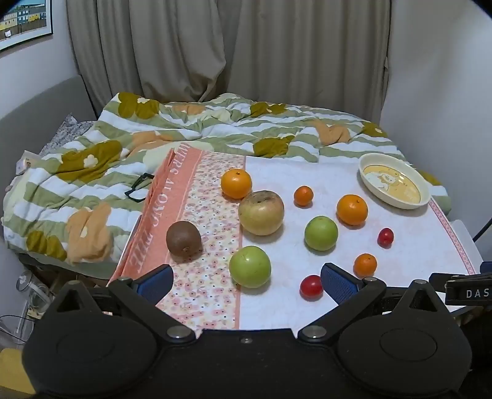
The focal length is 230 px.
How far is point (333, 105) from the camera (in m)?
1.477
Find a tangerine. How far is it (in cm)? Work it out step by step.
Location: (236, 183)
Edges: (220, 184), (251, 184)
Size in pixels = 251 − 220 = 31 px
True size ≈ 5.7 cm
Depth = focal length × true size ÷ size in pixels = 230 × 5.7 ÷ 31 = 42.3 cm
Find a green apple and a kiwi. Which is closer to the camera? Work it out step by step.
Green apple: at (250, 268), depth ≈ 28.0 cm
Kiwi: at (183, 238), depth ≈ 32.3 cm
Compare the depths: 28.0 < 32.3
Answer: green apple
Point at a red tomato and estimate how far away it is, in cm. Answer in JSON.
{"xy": [311, 288], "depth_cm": 28.3}
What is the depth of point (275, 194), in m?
0.356
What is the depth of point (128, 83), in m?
1.244
